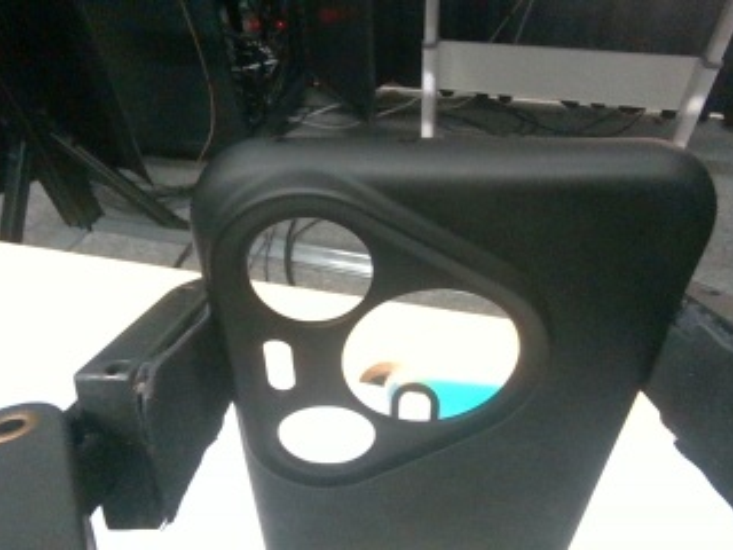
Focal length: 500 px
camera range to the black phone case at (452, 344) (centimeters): 39.5
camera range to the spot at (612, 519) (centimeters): 29.2
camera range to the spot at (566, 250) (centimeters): 7.1
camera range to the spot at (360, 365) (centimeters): 38.3
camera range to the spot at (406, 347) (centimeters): 39.5
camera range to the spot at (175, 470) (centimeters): 7.4
